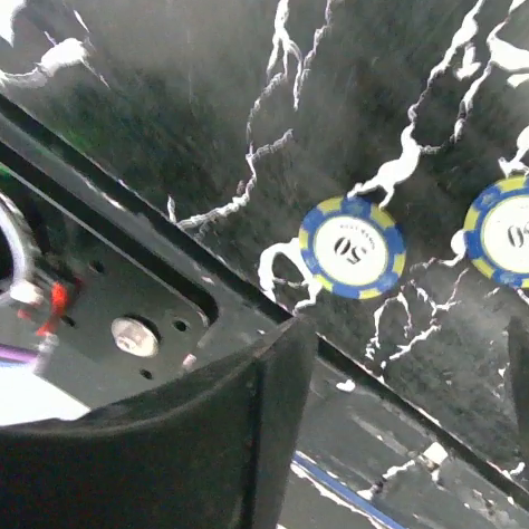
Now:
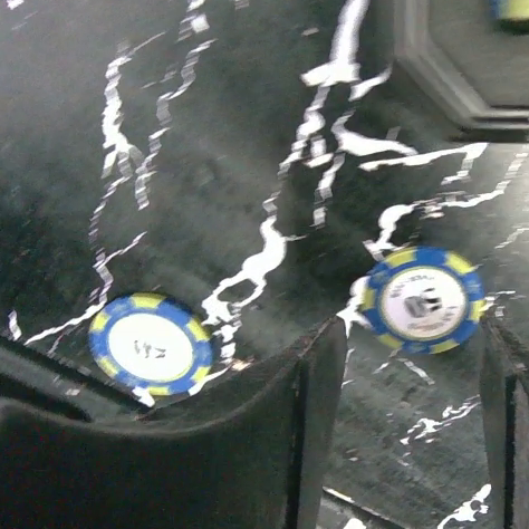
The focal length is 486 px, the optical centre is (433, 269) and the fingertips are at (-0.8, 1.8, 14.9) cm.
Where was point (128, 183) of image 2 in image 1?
[286, 79]
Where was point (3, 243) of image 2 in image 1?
[172, 130]
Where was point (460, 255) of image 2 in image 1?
out of view
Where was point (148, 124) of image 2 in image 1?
[313, 20]
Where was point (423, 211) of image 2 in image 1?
out of view
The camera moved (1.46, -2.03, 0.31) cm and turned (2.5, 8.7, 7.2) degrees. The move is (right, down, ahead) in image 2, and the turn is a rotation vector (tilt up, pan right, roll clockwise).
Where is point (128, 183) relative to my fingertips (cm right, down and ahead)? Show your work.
Match in image 1: (286, 79)
Lens distortion: small
Without the rotation = (286, 79) rotated by (-2.5, -8.7, -7.2) degrees = (181, 117)
Shift in y = 117 - 183 = -66 px
Pixels from centre = 117 - 269 = -152 px
Depth = (focal length · move down - pixels from centre · move ahead) / shift = (486 · (-2.03) - (-152) · 0.31) / (-66) = (-986.58 - (-47.12)) / (-66) = -939.46 / (-66) = 14.2 cm
Right of the camera = (x - centre x) · depth / focal length = (128 - 433) · 14.2 / 486 = -8.9 cm
Down from the camera = (y - centre y) · depth / focal length = (183 - 269) · 14.2 / 486 = -2.5 cm
Offset = (right, down, depth) - fingertips = (-8.9, -2.5, 14.2) - (-0.8, 1.8, 14.9) = (-8.1, -4.3, -0.7) cm
Between the fingers? no
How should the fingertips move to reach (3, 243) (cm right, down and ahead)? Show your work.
Match in image 1: (172, 130)
Lens distortion: small
Without the rotation = (172, 130) rotated by (-2.5, -8.7, -7.2) degrees = (55, 181)
Shift in y = 181 - 243 = -62 px
Pixels from centre = 181 - 269 = -88 px
Depth = (focal length · move down - pixels from centre · move ahead) / shift = (486 · (-2.03) - (-88) · 0.31) / (-62) = (-986.58 - (-27.28)) / (-62) = -959.3 / (-62) = 15.5 cm
Right of the camera ≈ -13.9 cm
Down from the camera ≈ -0.8 cm
Offset = (right, down, depth) - fingertips = (-13.9, -0.8, 15.5) - (-0.8, 1.8, 14.9) = (-13.1, -2.6, 0.6) cm
Between the fingers? no
